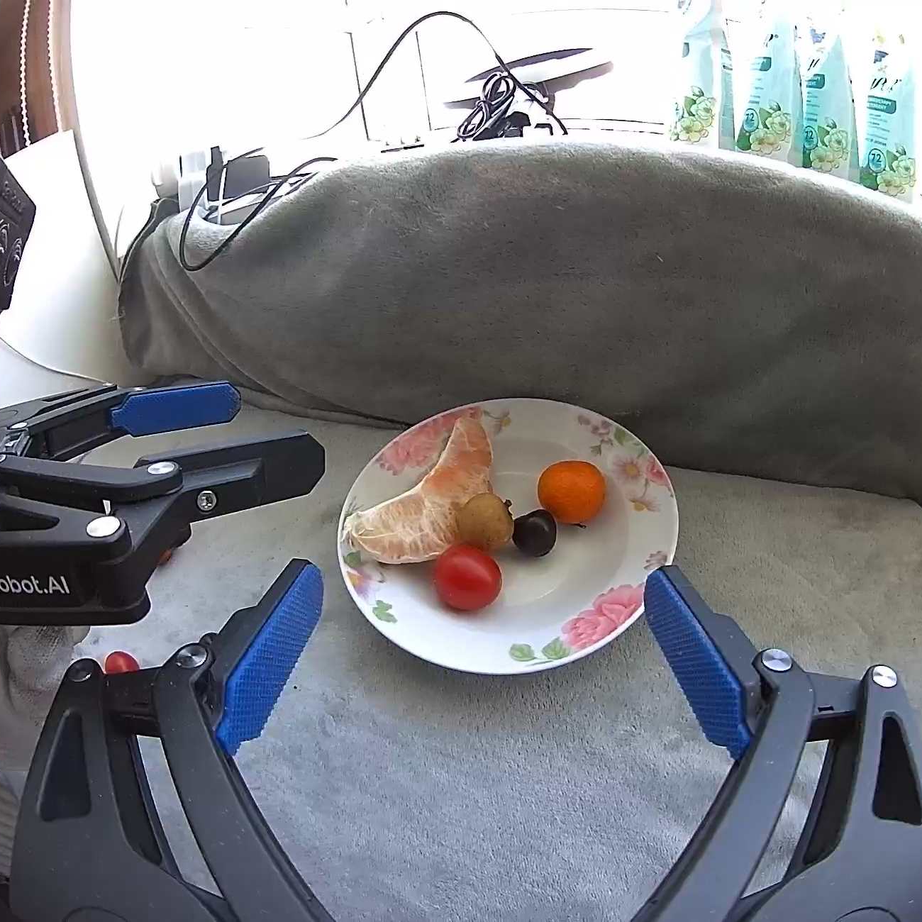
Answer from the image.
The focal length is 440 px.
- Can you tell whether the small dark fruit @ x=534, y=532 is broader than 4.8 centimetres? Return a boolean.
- False
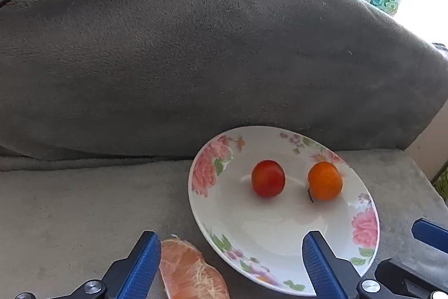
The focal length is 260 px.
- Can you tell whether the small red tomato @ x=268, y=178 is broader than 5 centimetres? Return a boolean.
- False
